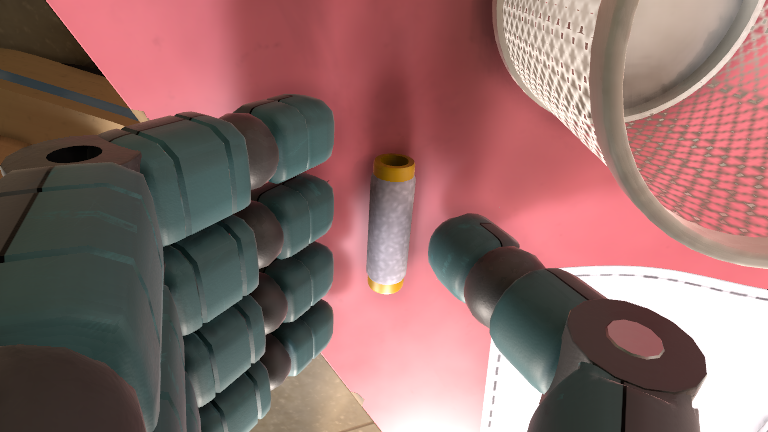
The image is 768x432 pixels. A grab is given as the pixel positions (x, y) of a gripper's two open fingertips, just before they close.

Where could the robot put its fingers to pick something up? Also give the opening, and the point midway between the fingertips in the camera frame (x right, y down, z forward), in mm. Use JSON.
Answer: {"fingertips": [[342, 218], [437, 223]], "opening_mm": 40, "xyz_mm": [2, 2, 187]}

